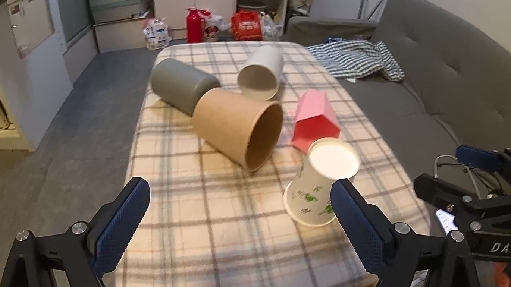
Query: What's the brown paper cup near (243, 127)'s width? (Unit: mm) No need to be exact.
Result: 72
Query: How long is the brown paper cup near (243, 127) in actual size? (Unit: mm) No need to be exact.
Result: 114
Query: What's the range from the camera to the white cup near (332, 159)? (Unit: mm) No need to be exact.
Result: 202
